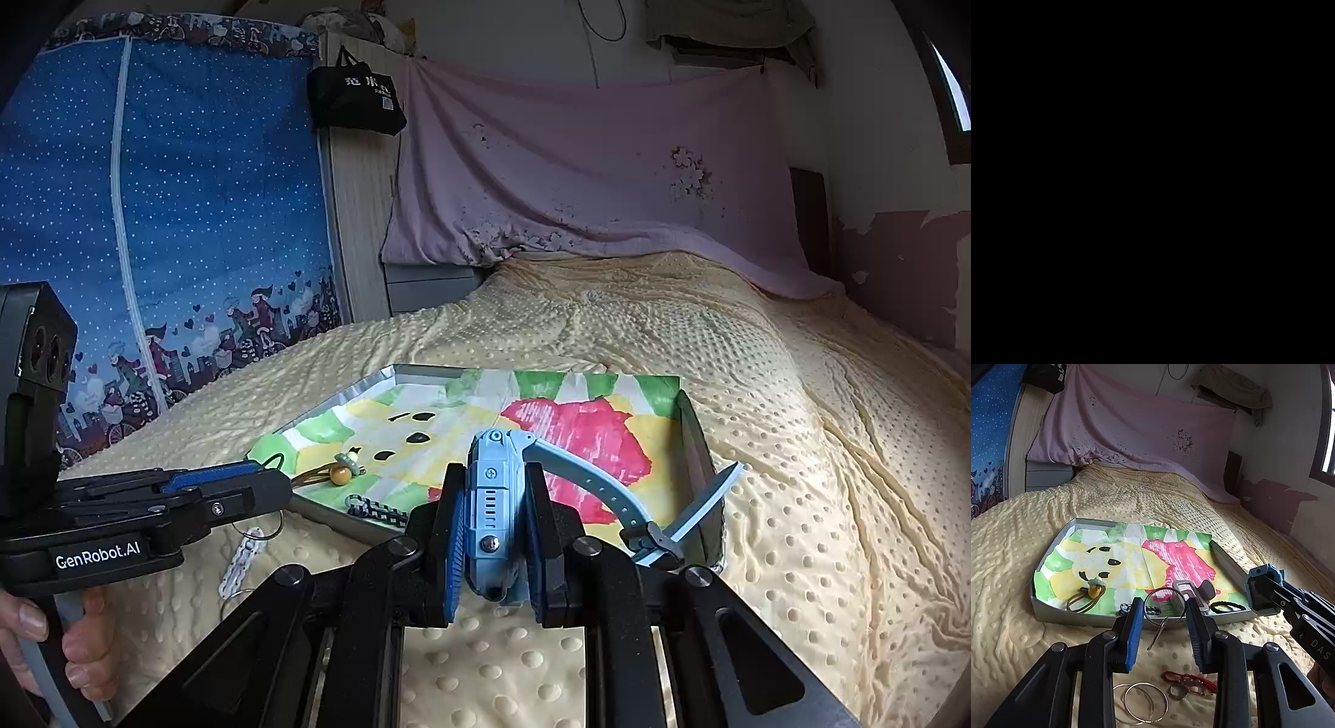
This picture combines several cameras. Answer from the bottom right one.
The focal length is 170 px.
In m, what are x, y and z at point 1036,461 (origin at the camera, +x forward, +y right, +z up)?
(0.954, -0.873, 0.646)

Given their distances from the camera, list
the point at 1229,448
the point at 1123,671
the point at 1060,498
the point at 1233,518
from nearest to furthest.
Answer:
the point at 1123,671 → the point at 1060,498 → the point at 1233,518 → the point at 1229,448

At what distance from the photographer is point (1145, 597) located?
23.7cm

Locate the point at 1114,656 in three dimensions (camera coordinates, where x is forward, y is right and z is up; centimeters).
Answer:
(6.2, -1.8, -4.7)

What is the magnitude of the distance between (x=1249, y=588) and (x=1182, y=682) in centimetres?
12.9

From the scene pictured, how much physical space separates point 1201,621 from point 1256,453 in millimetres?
1824

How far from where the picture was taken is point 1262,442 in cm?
119.1

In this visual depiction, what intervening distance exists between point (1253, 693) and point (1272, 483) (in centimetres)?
149.8

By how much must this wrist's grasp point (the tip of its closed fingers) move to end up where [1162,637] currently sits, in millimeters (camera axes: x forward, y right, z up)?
(60, 1, -66)

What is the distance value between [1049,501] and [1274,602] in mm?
547

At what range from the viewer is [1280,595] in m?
0.120

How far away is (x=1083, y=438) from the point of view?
1058 millimetres

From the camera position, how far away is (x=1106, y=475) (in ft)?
3.346

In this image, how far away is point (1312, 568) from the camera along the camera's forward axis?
606mm

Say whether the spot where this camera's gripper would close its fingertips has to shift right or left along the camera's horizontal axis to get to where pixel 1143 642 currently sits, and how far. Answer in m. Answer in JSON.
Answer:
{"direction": "left", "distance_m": 0.020}

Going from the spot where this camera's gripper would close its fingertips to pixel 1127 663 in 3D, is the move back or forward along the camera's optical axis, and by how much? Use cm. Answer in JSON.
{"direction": "back", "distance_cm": 6.9}

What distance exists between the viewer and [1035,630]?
14.1 centimetres

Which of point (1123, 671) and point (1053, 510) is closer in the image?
point (1123, 671)

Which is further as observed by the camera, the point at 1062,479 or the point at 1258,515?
the point at 1258,515

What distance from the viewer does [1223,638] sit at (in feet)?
0.212

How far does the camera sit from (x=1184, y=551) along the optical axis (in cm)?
38.9

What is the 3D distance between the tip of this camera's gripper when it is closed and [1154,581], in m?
0.149

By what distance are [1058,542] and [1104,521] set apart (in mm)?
123

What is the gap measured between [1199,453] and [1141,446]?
0.541m

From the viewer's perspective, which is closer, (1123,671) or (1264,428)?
(1123,671)

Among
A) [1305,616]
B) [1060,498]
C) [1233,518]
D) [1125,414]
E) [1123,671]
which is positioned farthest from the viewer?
[1125,414]

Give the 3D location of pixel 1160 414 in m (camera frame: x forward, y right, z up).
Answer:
(1.230, 0.038, 1.199)
